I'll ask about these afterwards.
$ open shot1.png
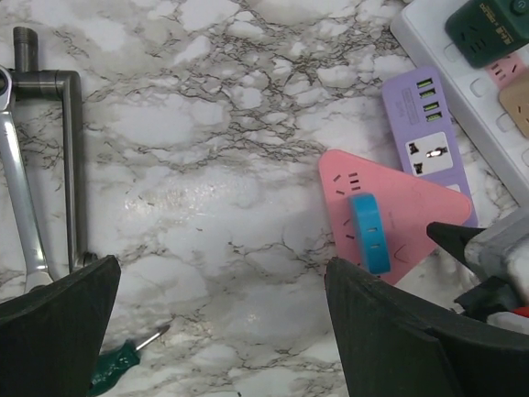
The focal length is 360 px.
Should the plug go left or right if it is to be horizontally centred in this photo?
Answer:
Left.
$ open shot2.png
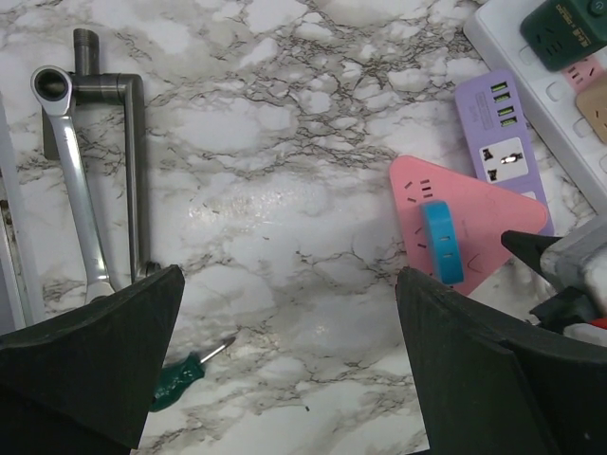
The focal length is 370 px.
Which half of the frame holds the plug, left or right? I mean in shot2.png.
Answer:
Right.
